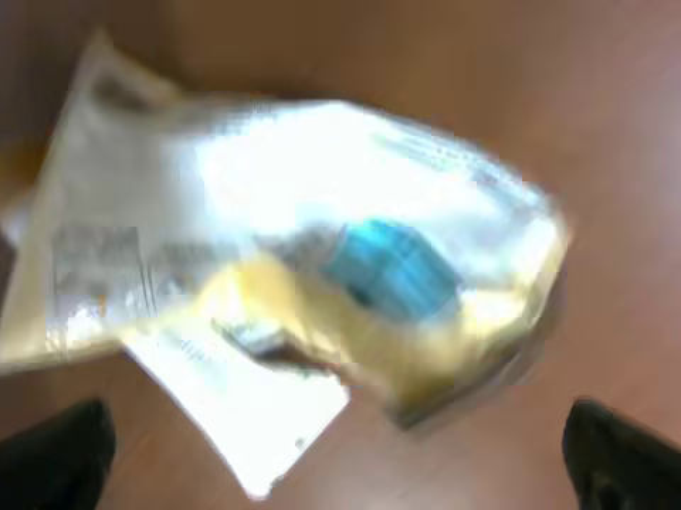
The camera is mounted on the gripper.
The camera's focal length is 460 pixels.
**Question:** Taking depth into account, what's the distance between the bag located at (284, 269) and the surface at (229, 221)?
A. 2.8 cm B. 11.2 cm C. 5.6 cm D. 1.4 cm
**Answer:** A. 2.8 cm

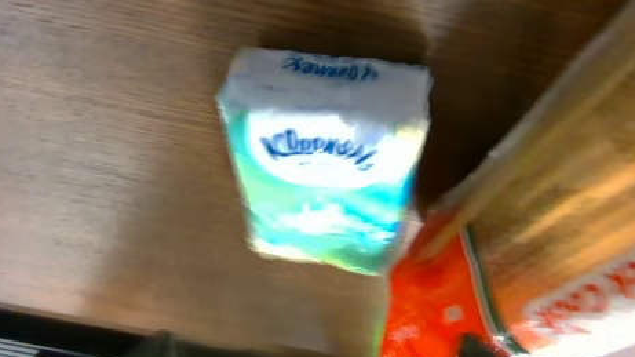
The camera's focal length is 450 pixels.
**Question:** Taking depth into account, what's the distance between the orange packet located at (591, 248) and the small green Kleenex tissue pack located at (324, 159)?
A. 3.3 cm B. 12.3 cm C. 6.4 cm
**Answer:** C. 6.4 cm

